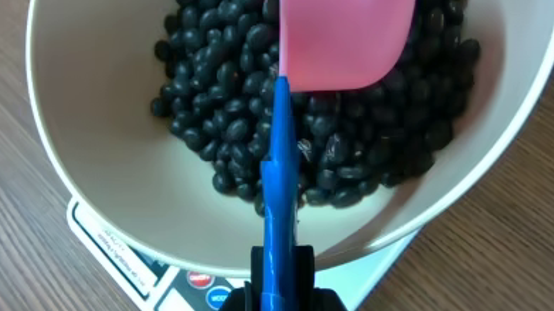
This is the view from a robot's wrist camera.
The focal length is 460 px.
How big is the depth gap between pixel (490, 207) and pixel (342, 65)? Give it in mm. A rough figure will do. Around 76 millimeters, I think.
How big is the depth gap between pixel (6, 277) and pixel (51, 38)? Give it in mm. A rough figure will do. Around 121 millimeters, I think.
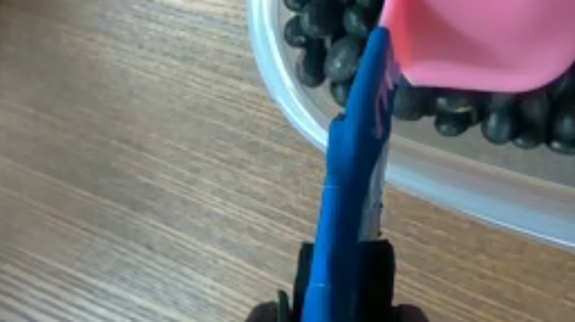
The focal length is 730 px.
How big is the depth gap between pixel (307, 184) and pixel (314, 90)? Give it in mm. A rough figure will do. Around 87 millimeters, I think.
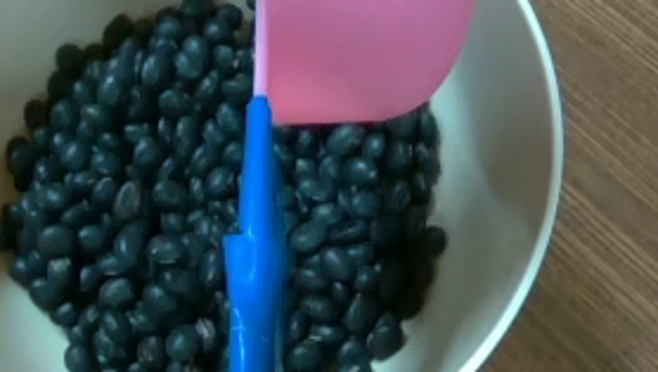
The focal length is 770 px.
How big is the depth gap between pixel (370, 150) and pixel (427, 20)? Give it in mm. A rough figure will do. Around 111 millimeters, I think.
